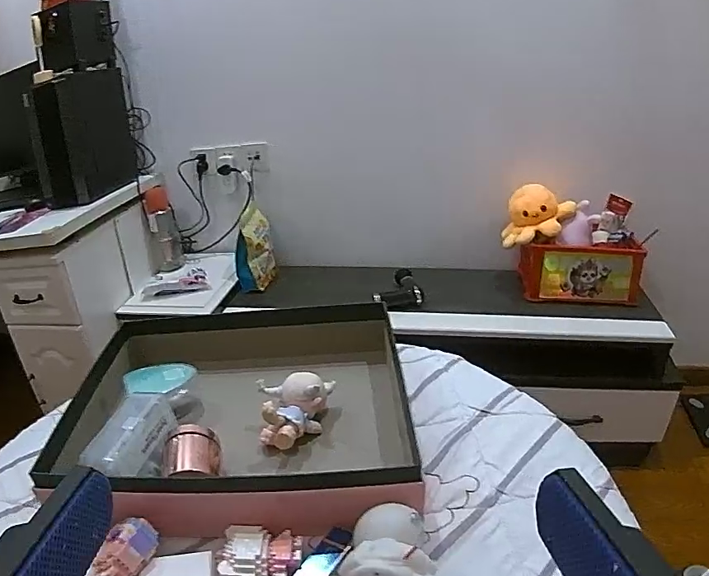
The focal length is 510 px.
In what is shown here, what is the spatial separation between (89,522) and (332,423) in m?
0.343

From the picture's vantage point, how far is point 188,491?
297mm

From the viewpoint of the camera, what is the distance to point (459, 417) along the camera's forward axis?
16.49 inches

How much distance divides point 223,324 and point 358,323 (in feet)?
0.452

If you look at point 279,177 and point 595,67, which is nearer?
point 595,67

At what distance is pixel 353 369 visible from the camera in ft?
1.633

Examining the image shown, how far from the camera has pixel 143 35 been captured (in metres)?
1.336

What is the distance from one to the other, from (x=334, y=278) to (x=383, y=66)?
2.035 feet

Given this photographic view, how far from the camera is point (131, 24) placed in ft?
4.343

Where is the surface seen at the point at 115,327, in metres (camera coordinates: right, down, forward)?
(-0.660, 0.102, 1.300)

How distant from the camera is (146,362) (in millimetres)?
510

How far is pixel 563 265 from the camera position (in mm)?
1227

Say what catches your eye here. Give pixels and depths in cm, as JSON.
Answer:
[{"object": "small doll", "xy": [291, 407], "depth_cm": 40.3}, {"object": "orange toy box", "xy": [582, 275], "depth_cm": 122.9}, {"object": "copper tin", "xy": [190, 450], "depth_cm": 33.6}, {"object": "white figurine", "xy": [384, 559], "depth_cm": 25.0}]

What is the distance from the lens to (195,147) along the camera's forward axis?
58.00 inches

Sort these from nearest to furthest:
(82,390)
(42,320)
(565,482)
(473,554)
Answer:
(565,482) < (473,554) < (82,390) < (42,320)

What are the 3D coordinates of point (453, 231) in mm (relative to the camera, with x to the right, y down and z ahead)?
(287, -167, 1462)

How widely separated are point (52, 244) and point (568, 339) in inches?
49.16

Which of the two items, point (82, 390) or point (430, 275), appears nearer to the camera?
point (82, 390)
